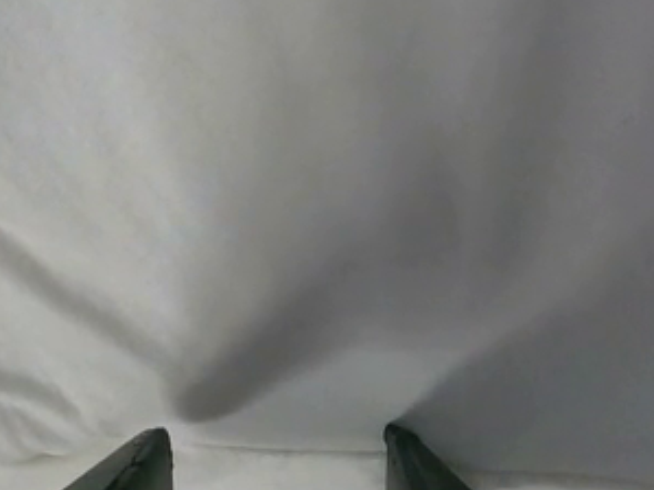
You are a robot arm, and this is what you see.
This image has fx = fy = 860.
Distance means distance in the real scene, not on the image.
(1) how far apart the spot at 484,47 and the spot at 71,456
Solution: roughly 12.8 centimeters
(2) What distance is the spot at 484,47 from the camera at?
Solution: roughly 11.1 centimeters
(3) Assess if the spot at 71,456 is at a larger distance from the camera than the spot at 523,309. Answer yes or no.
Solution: yes
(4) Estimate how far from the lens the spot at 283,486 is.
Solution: roughly 17.6 centimeters
